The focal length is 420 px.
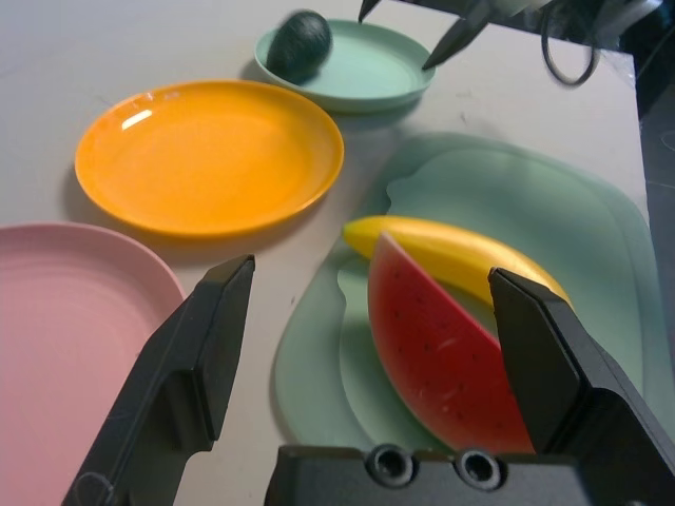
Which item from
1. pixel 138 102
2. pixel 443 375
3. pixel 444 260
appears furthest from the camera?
pixel 138 102

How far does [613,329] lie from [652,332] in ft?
0.079

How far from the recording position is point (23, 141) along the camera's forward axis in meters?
0.325

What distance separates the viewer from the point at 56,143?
0.325m

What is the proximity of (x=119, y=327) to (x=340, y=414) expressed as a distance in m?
0.122

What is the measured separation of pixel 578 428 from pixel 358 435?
123mm

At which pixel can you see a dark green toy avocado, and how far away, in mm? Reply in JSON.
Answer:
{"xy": [299, 45], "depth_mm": 407}

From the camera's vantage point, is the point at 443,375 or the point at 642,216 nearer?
the point at 443,375

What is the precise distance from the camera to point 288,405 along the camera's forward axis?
0.199 m

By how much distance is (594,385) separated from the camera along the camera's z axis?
77mm

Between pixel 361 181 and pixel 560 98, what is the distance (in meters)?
0.275

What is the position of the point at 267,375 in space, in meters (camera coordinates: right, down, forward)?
(-0.035, 0.061, 0.210)

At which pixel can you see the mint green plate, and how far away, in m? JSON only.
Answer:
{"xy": [368, 66], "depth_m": 0.459}

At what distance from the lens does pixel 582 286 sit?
26.9 cm

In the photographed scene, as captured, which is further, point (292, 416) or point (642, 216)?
point (642, 216)

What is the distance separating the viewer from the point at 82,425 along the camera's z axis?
186 mm

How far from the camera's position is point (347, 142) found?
1.179 feet

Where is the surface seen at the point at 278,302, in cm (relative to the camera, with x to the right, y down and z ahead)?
(-3.4, 2.7, 24.2)

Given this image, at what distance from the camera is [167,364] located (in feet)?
0.258
